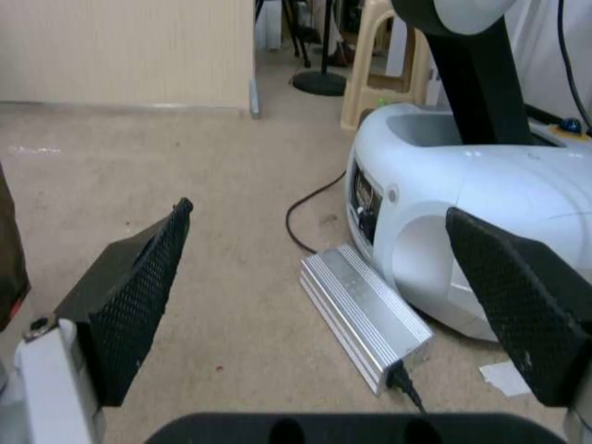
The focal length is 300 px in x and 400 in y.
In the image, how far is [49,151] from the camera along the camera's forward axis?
0.996 meters

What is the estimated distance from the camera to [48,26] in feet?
3.957

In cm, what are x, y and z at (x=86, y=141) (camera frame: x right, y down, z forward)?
(-76.3, -21.5, 107.4)

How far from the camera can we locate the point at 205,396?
0.436 m

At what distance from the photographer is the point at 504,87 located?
21.31 inches

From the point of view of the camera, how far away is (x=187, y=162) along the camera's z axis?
101.5cm

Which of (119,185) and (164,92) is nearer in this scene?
(119,185)

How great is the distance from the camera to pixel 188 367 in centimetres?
47.0

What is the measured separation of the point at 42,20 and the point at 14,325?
124.1 centimetres

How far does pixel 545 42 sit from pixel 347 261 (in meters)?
1.824

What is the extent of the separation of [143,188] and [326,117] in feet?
2.944

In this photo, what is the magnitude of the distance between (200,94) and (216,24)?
0.794ft

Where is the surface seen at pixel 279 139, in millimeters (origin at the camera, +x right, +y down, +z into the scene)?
(-76, -251, 1227)

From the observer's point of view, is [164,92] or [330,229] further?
[164,92]

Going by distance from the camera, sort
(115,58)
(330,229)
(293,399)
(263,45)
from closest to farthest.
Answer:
(293,399), (330,229), (115,58), (263,45)

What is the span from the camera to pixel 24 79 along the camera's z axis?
1258mm

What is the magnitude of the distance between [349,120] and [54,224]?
3.582 feet

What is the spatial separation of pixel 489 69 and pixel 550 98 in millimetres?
1568

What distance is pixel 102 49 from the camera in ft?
4.169

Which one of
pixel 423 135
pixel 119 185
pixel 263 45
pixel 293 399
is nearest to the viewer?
pixel 293 399

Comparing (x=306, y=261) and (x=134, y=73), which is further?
(x=134, y=73)

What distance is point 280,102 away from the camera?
159.7 cm

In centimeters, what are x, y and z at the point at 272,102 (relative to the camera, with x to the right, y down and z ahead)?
(-13.7, -46.8, 158.5)
